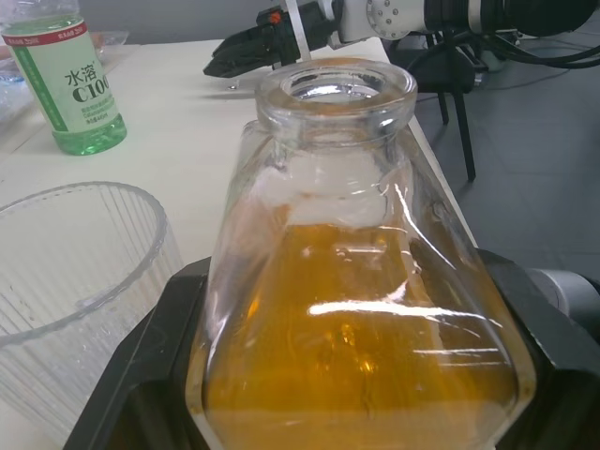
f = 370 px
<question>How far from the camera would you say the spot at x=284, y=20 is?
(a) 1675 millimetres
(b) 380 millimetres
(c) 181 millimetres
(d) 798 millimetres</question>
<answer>b</answer>
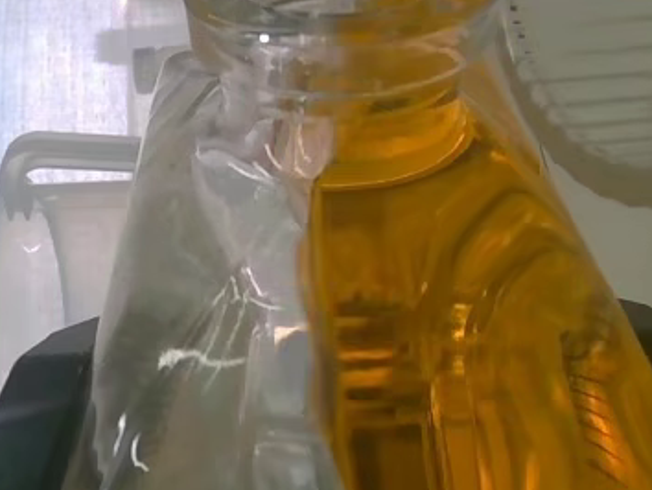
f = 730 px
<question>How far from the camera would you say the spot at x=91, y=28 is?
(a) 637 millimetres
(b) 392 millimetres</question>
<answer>a</answer>
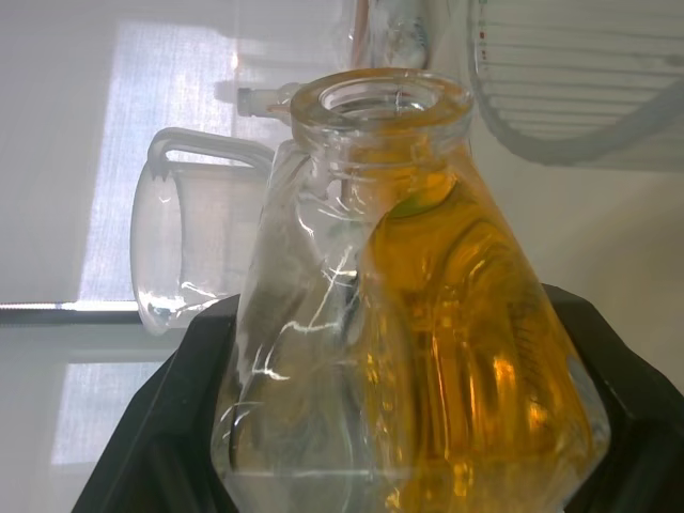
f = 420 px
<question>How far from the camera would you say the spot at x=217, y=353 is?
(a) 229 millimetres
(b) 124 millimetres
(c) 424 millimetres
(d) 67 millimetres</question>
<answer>d</answer>
